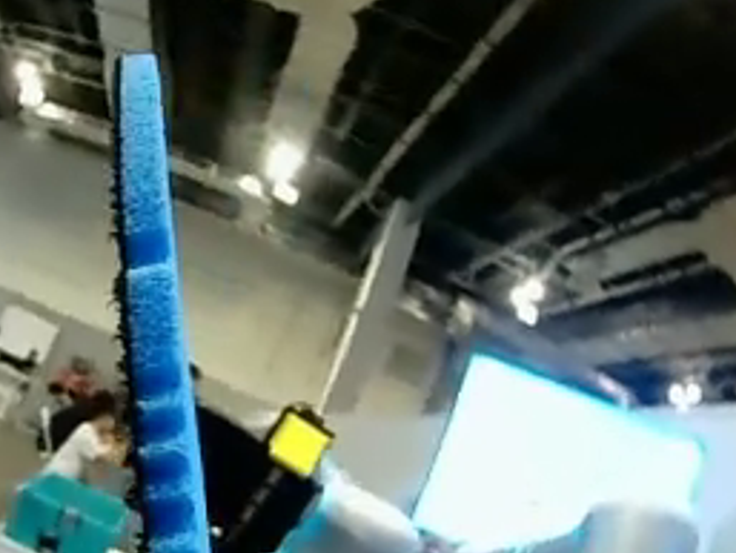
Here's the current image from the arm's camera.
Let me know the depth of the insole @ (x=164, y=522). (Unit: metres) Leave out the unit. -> 0.063
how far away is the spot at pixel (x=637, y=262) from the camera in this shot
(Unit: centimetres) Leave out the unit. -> 728.3
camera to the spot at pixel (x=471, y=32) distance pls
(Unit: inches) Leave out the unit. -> 224.4
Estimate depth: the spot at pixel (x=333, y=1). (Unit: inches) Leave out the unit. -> 222.2
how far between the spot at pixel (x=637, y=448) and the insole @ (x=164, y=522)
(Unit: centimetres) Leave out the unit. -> 231.1
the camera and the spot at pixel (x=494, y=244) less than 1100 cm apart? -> Yes
